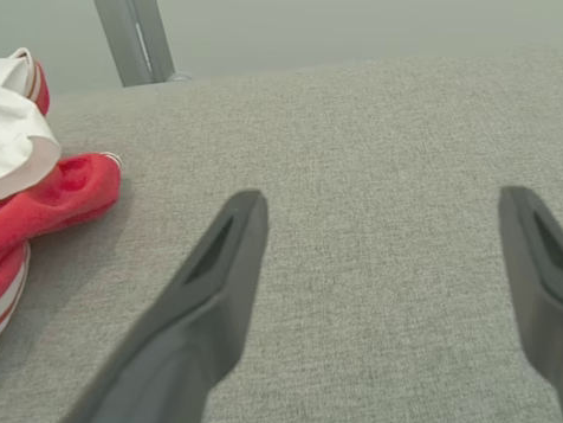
### Please tell me the depth of pixel (366, 398) as seen from the camera. Measure in centimeters. Return JSON.
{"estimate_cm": 21.8}

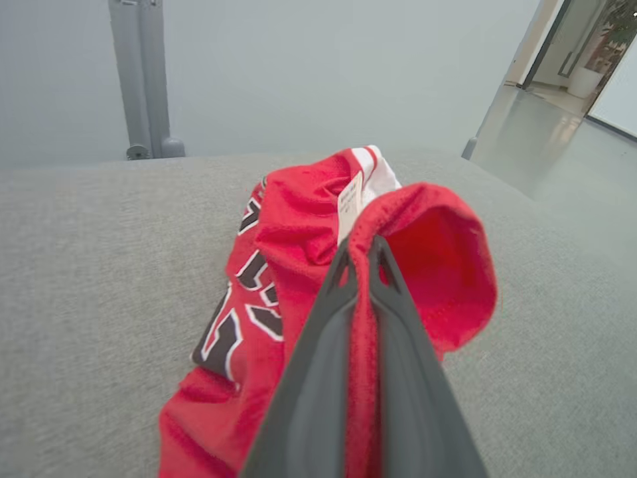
### Please tell me the depth of pixel (87, 224) as seen from the camera. Measure in centimeters. Return JSON.
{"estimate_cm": 26.4}

